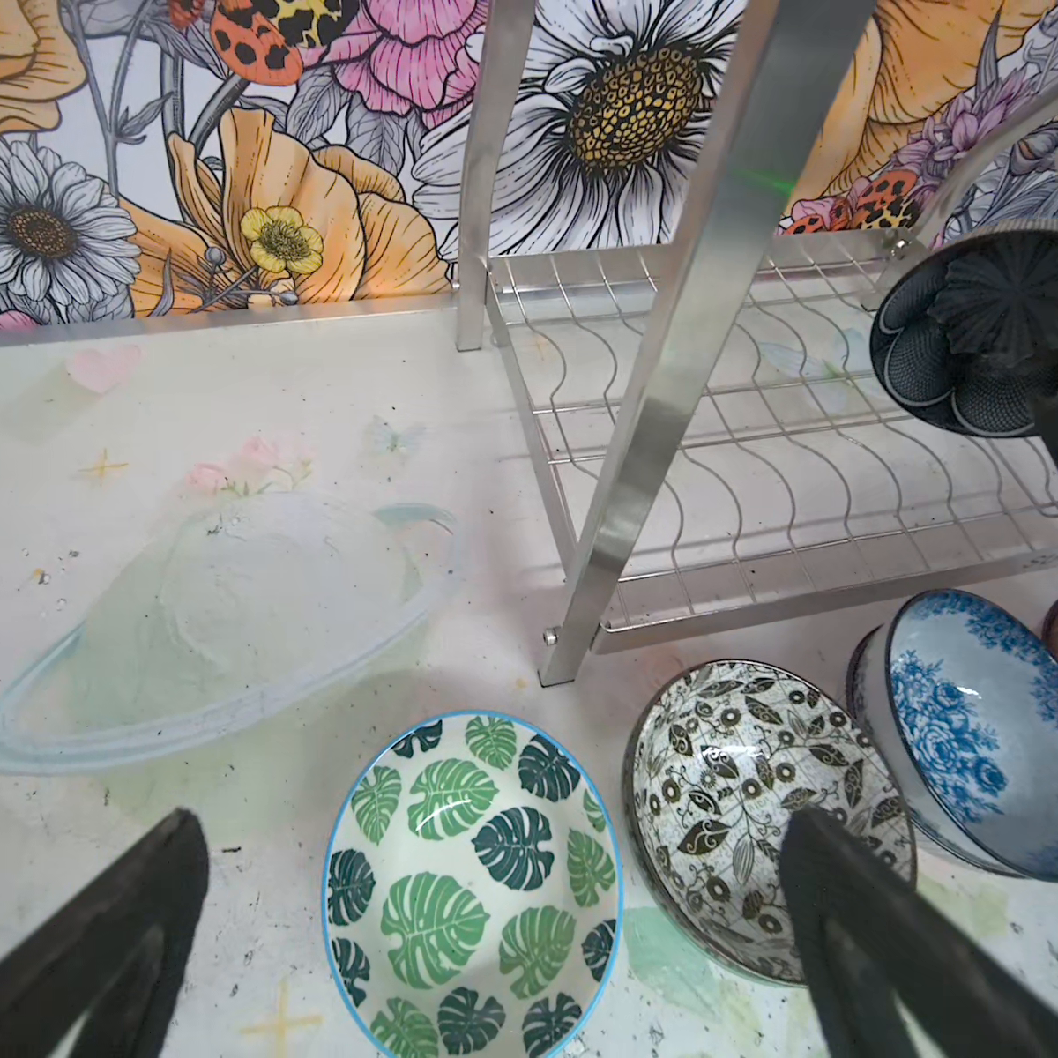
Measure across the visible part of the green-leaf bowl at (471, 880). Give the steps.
True span ≈ 12.3 cm
Opposite edges: (322, 884), (622, 884)
Apparent span = 622 − 322 = 300 px
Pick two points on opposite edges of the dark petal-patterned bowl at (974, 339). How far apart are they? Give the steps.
True span ≈ 10.3 cm
Opposite edges: (960, 242), (1005, 438)
Apparent span = √((1005 − 960)² + (438 − 242)²) = 201 px
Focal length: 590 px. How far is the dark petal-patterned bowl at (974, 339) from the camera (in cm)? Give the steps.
Distance from the camera = focal length × true span ÷ apparent span = 590 × 10.3 ÷ 201 = 30.2 cm
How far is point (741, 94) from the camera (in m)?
0.110
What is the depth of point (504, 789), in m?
0.297
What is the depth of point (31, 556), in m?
0.362
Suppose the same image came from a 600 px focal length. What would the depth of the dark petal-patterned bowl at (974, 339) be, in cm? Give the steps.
Distance from the camera = focal length × true span ÷ apparent span = 600 × 10.3 ÷ 201 = 30.7 cm
